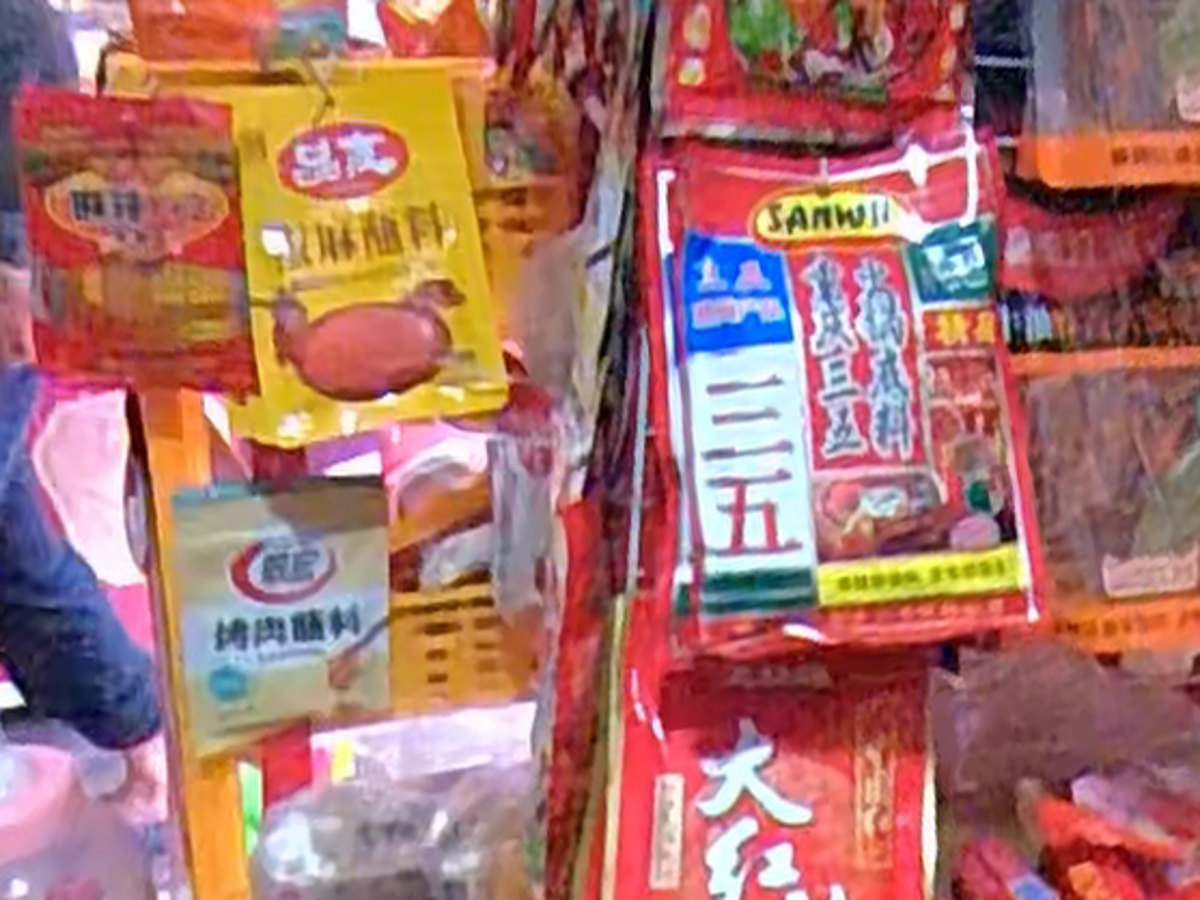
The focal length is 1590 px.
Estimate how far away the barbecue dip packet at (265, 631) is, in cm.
121.5
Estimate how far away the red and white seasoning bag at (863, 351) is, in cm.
78.4
